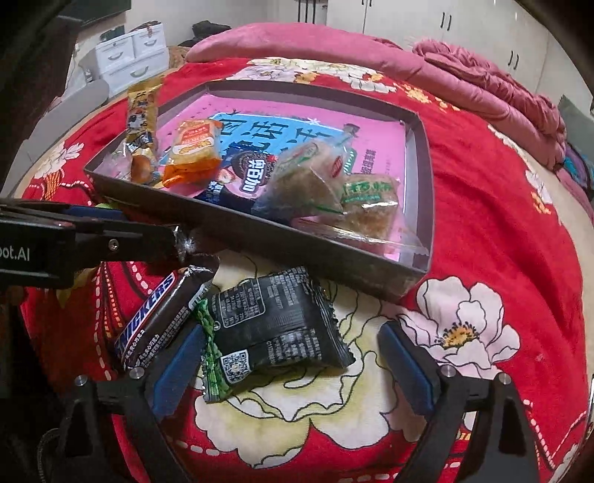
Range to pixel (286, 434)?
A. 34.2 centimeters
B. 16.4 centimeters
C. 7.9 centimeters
C
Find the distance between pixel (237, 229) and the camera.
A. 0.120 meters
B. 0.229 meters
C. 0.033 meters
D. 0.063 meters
A
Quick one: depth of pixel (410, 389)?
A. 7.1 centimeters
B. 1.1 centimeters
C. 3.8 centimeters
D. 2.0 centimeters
A
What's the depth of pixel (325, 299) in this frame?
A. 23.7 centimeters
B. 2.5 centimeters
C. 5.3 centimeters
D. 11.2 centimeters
D
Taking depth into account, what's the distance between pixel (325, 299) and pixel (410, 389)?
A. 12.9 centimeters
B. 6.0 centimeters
B
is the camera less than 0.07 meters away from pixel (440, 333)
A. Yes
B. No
B
